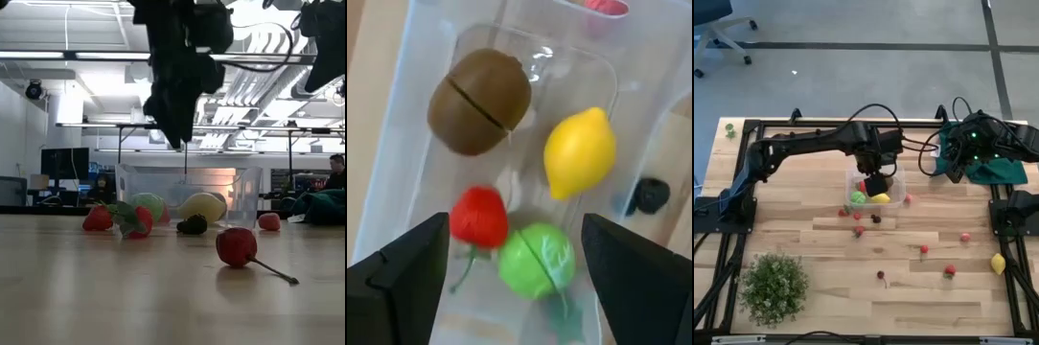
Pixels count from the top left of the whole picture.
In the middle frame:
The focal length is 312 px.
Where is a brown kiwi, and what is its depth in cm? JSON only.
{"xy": [476, 101], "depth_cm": 16.9}
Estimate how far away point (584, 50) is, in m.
0.213
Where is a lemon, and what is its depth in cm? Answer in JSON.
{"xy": [578, 151], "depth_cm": 18.3}
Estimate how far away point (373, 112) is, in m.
0.217
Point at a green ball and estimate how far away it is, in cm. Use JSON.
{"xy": [537, 259], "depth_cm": 19.3}
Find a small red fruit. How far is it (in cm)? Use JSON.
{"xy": [478, 215], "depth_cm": 19.5}
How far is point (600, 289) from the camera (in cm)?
9.4
